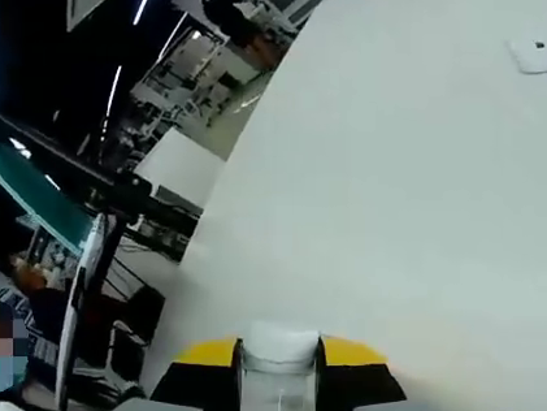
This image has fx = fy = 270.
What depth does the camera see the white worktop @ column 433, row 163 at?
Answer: 17 cm.
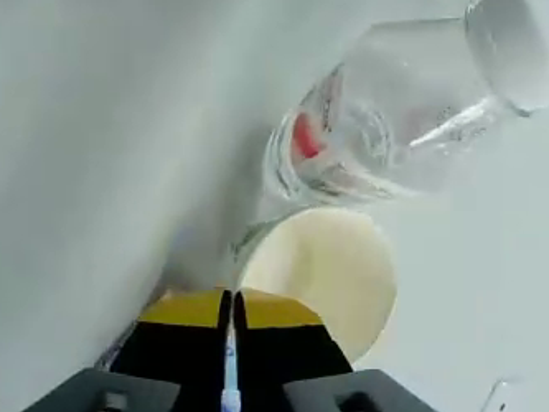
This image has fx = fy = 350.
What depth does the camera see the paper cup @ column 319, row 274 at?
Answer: 13 cm.
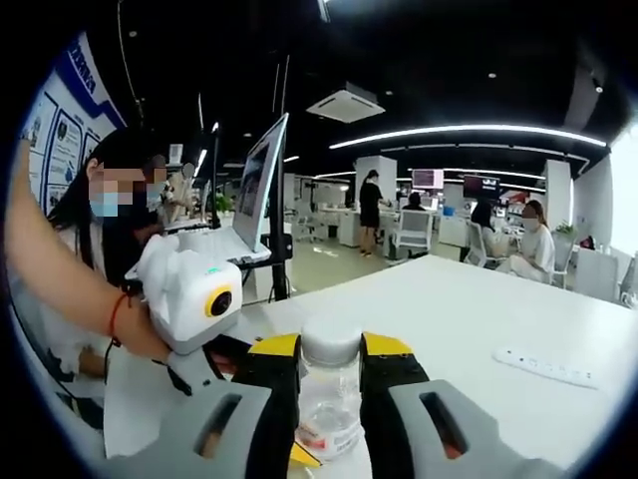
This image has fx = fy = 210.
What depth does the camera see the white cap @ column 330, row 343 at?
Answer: 10 cm.
